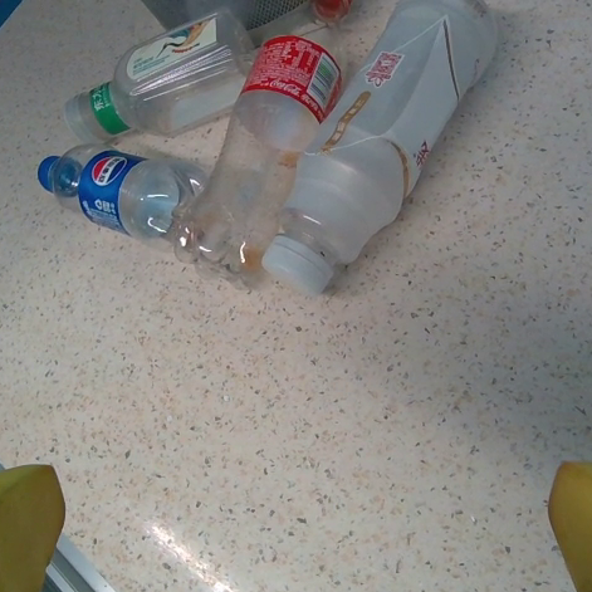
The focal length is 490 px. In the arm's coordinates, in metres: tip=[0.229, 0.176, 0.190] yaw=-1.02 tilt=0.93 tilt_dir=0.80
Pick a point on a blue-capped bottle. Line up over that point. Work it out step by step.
Blue-capped bottle: at (120, 195)
Spot straight below the gripper: (415, 514)
Gap right in the image ≈ -0.164 m
Gap up in the image ≈ 0.193 m
Image right, in the arm's axes = (cos(yaw), sin(yaw)) = (cos(-1.02), sin(-1.02)) = (0.523, -0.852)
Image up, in the arm's axes = (-sin(yaw), cos(yaw)) = (0.852, 0.523)
Move = gap right × image right + gap up × image up = -0.164 × (0.523, -0.852) + 0.193 × (0.852, 0.523) = (0.079, 0.241) m
Goal = tip + move = (0.229, 0.176) + (0.079, 0.241) = (0.308, 0.417) m
Distance to move = √(0.079² + 0.241²) = 0.254 m
Already lined up (within 0.02 m)? 0.254 ≥ 0.02, so no
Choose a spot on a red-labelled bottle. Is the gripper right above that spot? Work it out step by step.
Red-labelled bottle: at (270, 126)
Spot straight below the gripper: (415, 514)
Gap right in the image ≈ -0.062 m
Gap up in the image ≈ 0.229 m
Image right, in the arm's axes = (cos(yaw), sin(yaw)) = (cos(-1.02), sin(-1.02)) = (0.523, -0.852)
Image up, in the arm's axes = (-sin(yaw), cos(yaw)) = (0.852, 0.523)
Move = gap right × image right + gap up × image up = -0.062 × (0.523, -0.852) + 0.229 × (0.852, 0.523) = (0.163, 0.173) m
Goal = tip + move = (0.229, 0.176) + (0.163, 0.173) = (0.392, 0.349) m
Distance to move = √(0.163² + 0.173²) = 0.238 m
Lined up (within 0.02 m)? 0.238 ≥ 0.02, so no
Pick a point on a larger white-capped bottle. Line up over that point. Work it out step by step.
Larger white-capped bottle: at (377, 138)
Spot straight below the gripper: (415, 514)
Gap right in the image ≈ 0.006 m (measured in the arm's xy plane; from this camera angle, the point appears left of the landing spot)
Gap up in the image ≈ 0.186 m
Image right, in the arm's axes = (cos(yaw), sin(yaw)) = (cos(-1.02), sin(-1.02)) = (0.523, -0.852)
Image up, in the arm's axes = (-sin(yaw), cos(yaw)) = (0.852, 0.523)
Move = gap right × image right + gap up × image up = 0.006 × (0.523, -0.852) + 0.186 × (0.852, 0.523) = (0.162, 0.092) m
Goal = tip + move = (0.229, 0.176) + (0.162, 0.092) = (0.391, 0.268) m
Distance to move = √(0.162² + 0.092²) = 0.186 m
Already lined up (within 0.02 m)? 0.186 ≥ 0.02, so no
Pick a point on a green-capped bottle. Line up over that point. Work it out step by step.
Green-capped bottle: at (164, 69)
Spot straight below the gripper: (415, 514)
Gap right in the image ≈ -0.143 m
Gap up in the image ≈ 0.300 m
Image right, in the arm's axes = (cos(yaw), sin(yaw)) = (cos(-1.02), sin(-1.02)) = (0.523, -0.852)
Image up, in the arm's axes = (-sin(yaw), cos(yaw)) = (0.852, 0.523)
Move = gap right × image right + gap up × image up = -0.143 × (0.523, -0.852) + 0.300 × (0.852, 0.523) = (0.181, 0.279) m
Goal = tip + move = (0.229, 0.176) + (0.181, 0.279) = (0.410, 0.455) m
Distance to move = √(0.181² + 0.279²) = 0.333 m
Already lined up (within 0.02 m)? 0.333 ≥ 0.02, so no
